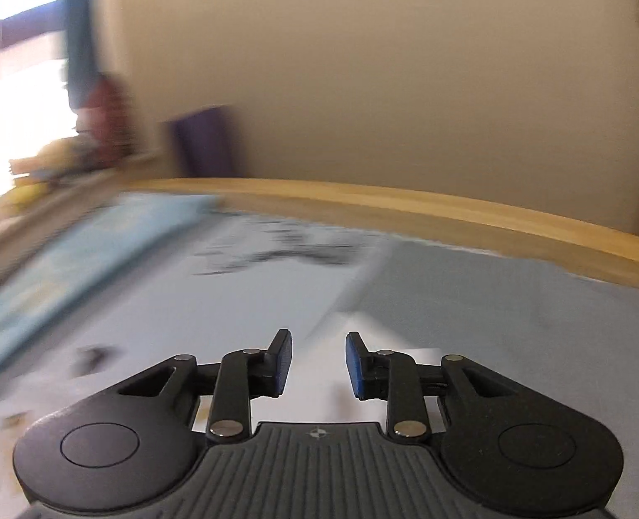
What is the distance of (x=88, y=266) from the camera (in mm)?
498

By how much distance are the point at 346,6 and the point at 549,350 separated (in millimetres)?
881

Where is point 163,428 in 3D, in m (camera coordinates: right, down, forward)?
(-0.033, 0.035, 0.052)

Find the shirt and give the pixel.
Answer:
(363, 340)

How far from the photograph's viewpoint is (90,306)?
39.4 centimetres

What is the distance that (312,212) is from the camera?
496 millimetres

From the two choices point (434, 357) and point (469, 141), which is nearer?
point (434, 357)

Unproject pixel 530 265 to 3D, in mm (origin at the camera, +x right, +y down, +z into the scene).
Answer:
(241, 6, 298)

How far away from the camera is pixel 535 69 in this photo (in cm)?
48.7

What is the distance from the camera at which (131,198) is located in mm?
708

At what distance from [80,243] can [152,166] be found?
26.51 inches

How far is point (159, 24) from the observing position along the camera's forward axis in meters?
0.902

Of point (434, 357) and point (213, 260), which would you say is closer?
point (434, 357)

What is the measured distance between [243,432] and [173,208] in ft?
2.137

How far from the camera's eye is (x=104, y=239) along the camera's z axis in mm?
587

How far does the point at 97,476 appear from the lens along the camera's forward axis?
3.4cm

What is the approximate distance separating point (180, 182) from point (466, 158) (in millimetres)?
759

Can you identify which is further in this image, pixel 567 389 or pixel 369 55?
pixel 369 55
